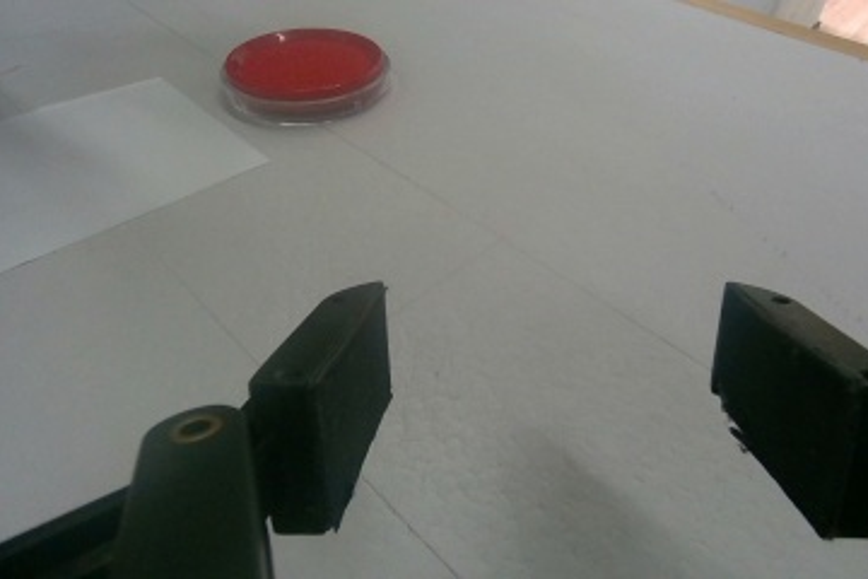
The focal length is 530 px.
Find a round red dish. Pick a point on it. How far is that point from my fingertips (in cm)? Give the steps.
Where the fingertips would meet: pixel (546, 328), depth ≈ 11.2 cm
Round red dish: pixel (305, 73), depth ≈ 25.0 cm
Ahead = object depth − fingertip depth = 25.0 − 11.2 = 13.8 cm
Right of the fingertips ≈ -10.5 cm
Down from the fingertips ≈ -11.2 cm
Straight-line distance = √(ahead² + right² + down²) = √(13.8² + (-10.5)² + (-11.2)²) = 20.6 cm
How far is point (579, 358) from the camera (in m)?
0.159
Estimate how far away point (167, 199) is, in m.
0.200
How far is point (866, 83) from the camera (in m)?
0.318
